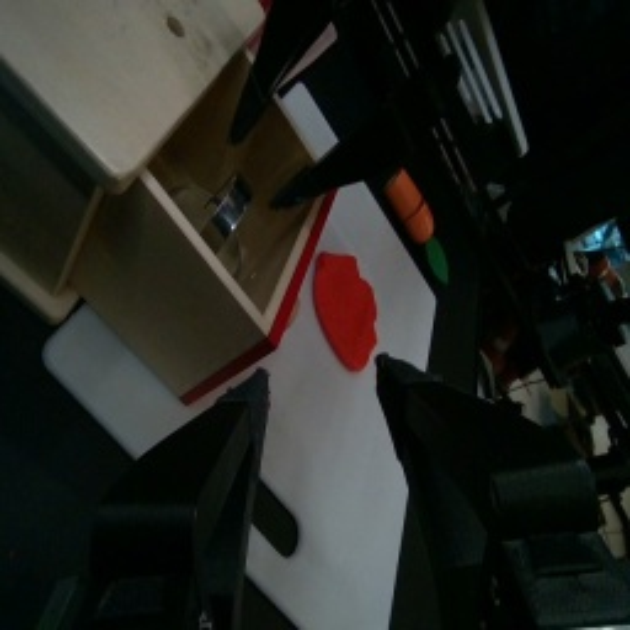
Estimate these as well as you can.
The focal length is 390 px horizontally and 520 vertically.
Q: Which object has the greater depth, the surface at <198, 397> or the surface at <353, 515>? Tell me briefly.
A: Probably the surface at <353, 515>.
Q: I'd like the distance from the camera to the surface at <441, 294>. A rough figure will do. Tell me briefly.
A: That's 55 cm.
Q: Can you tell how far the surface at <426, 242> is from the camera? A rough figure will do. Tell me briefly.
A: The depth is 56 cm.
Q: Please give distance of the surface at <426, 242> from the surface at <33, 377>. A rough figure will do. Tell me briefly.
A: Approximately 48 cm.
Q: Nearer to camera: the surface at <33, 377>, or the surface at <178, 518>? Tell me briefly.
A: The closer one is the surface at <178, 518>.
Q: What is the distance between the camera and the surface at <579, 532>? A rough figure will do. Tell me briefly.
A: Roughly 7 cm from the viewpoint.
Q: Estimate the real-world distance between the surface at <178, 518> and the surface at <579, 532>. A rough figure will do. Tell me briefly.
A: 8 cm or so.
